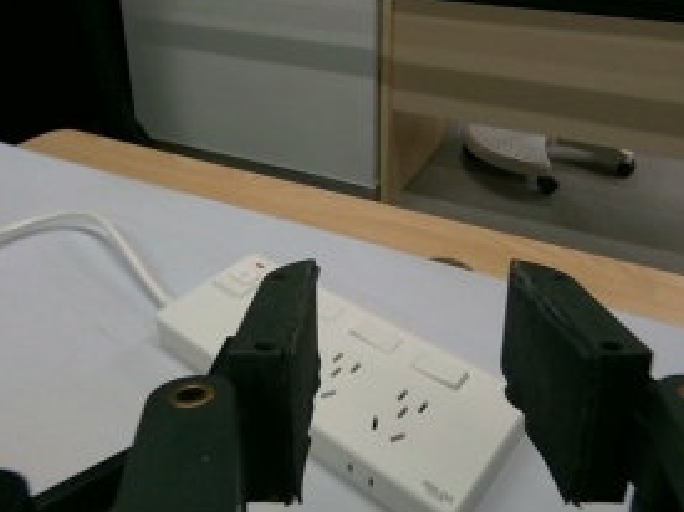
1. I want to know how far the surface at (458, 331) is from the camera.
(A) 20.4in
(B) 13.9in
B
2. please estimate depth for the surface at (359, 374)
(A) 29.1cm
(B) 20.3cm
A
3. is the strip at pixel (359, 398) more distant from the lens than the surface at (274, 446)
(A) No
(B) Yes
B
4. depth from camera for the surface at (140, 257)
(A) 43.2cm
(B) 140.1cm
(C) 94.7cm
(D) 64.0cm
A
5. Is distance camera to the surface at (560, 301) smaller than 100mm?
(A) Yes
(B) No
A
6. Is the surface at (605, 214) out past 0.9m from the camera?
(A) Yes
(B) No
A
